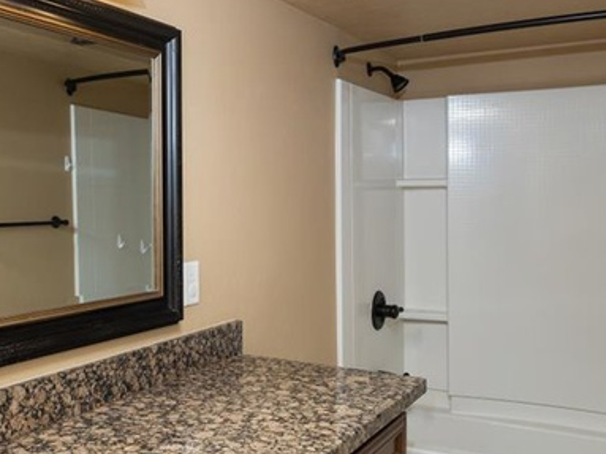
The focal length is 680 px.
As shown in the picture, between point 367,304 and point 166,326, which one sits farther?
point 367,304

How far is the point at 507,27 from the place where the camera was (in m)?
2.58

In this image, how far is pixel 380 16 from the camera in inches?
108

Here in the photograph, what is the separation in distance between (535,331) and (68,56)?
2.58m

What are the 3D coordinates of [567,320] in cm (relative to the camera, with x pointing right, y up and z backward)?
(120, -44, -329)

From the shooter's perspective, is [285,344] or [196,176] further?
[285,344]

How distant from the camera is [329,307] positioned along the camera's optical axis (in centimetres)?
281

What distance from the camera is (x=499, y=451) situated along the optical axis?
327cm

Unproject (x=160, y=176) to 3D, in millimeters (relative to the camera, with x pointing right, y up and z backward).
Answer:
(-393, 136, -1808)

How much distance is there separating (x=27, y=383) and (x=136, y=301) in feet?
1.27

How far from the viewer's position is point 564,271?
10.8ft

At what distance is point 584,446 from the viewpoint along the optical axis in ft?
10.5

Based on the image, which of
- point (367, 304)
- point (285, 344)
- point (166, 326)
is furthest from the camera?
point (367, 304)

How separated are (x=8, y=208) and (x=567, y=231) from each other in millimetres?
2615

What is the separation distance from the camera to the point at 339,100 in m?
2.90

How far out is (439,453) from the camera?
9.09 feet

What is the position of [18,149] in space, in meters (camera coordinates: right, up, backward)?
(-0.64, 0.17, -1.47)

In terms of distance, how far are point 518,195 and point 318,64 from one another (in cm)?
125

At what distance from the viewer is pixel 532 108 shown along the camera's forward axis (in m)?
3.33

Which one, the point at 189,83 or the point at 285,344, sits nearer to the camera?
the point at 189,83

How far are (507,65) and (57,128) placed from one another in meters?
2.54

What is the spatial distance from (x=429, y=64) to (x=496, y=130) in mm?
497

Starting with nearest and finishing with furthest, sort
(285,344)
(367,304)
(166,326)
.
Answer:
1. (166,326)
2. (285,344)
3. (367,304)
